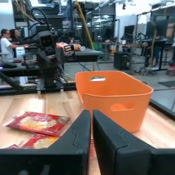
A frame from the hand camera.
Q: Within 2 in, is the end effector aimed at the tub near x=114, y=97?
A. No
B. Yes
A: A
Q: remaining fingertip advance to the tub near x=114, y=97?
A. 2.6 in
B. 5.0 in
C. 9.4 in
A: C
Q: What side-to-side motion aligns the claw with the bags near x=37, y=121?
A. left by 5.2 in
B. right by 5.2 in
A: A
Q: Is the bags near x=37, y=121 higher or lower than the gripper's aim point in the wrist camera, and by what distance?
A. down by 8.0 in
B. up by 8.0 in
A: A
